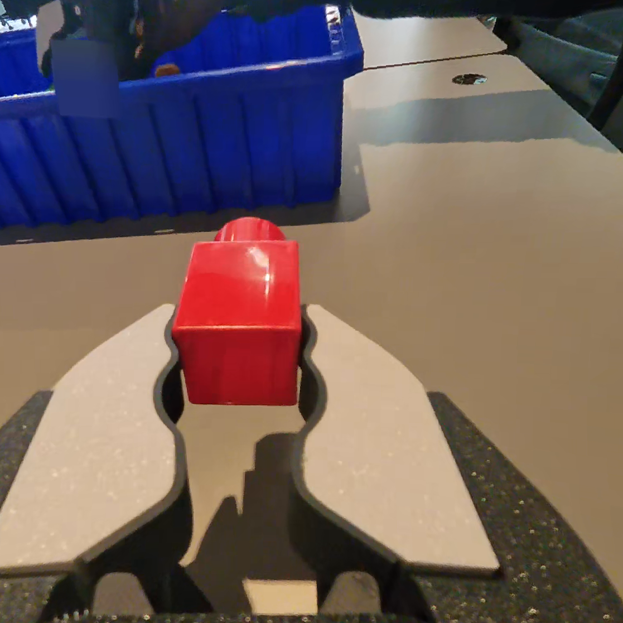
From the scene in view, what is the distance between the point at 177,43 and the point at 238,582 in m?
0.40

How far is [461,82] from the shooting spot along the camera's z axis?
54.2 cm

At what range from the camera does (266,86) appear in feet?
0.97

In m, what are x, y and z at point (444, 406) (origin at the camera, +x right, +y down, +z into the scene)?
(0.025, 0.020, 0.093)

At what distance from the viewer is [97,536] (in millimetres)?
58

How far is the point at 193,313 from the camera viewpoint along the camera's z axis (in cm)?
10.9

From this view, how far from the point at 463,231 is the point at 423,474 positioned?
0.27 meters

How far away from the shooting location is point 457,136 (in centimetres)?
44.0

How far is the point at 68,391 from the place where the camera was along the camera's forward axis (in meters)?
0.08

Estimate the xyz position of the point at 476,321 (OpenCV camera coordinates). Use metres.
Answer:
(0.085, 0.008, 0.262)

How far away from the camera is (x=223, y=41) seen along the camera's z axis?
500 millimetres

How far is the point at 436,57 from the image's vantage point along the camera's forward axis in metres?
0.62

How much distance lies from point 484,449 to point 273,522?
0.12 meters

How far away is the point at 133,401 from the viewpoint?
0.08 meters

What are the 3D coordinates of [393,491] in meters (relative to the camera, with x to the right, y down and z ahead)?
(0.012, 0.029, 0.072)
